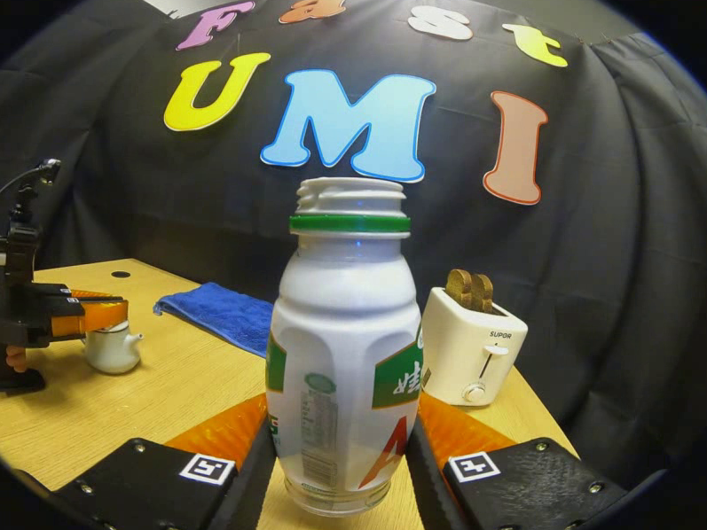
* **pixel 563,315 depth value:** 0.516 m
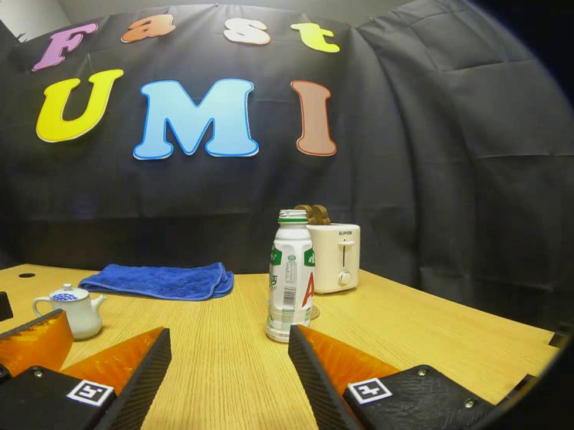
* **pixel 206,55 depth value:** 0.630 m
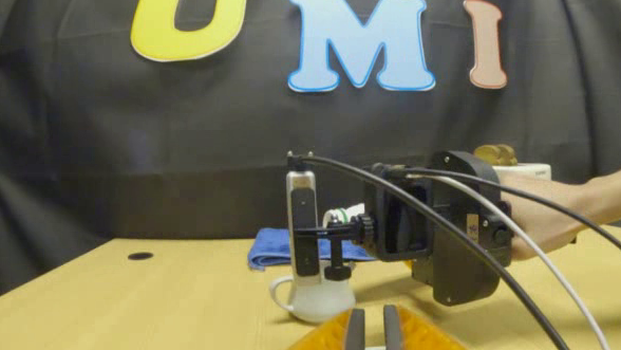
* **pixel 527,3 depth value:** 0.850 m
